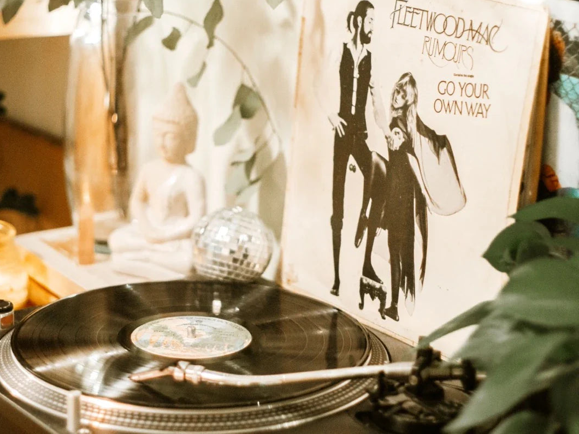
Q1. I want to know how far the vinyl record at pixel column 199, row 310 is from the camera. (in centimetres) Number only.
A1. 119.6

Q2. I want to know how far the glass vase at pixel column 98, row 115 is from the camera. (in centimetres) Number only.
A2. 138.6

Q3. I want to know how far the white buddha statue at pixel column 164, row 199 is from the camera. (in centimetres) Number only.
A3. 135.8

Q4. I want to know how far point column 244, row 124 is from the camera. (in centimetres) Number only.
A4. 140.8

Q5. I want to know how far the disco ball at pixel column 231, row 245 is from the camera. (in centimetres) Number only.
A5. 127.5

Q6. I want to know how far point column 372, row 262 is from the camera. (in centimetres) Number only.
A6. 122.8

